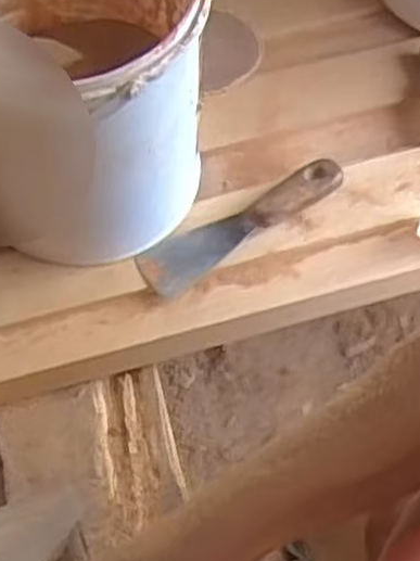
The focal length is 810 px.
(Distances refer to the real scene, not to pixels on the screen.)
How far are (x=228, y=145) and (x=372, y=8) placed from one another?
0.657 ft

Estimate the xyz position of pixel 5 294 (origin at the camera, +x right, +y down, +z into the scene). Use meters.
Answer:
(-0.149, 0.010, 0.579)

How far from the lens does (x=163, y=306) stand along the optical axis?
1.935 ft

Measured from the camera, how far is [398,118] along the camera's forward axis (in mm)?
678

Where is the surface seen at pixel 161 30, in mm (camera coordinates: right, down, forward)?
(-36, -183, 590)

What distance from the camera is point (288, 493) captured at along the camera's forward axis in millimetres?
414

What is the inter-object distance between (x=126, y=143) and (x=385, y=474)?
236 millimetres

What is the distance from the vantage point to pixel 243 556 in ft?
1.393

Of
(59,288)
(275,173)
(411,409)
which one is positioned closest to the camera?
(411,409)

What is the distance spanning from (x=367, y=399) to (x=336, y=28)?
41.5cm

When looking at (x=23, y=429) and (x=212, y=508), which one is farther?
(x=23, y=429)

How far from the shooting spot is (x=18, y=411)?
0.602 metres

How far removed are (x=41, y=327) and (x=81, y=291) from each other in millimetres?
40

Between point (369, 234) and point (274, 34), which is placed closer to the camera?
point (369, 234)

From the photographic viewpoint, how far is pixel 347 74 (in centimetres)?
68.9

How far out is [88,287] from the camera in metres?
0.591

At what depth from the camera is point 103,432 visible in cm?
60.4

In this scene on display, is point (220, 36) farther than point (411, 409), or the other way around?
point (220, 36)

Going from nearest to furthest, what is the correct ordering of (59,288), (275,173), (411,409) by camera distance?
(411,409), (59,288), (275,173)

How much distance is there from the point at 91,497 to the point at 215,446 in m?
0.766

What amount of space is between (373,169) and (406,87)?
0.099 metres

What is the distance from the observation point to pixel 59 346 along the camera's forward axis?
0.571m

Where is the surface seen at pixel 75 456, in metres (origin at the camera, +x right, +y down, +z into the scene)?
(-0.099, 0.129, 0.591)
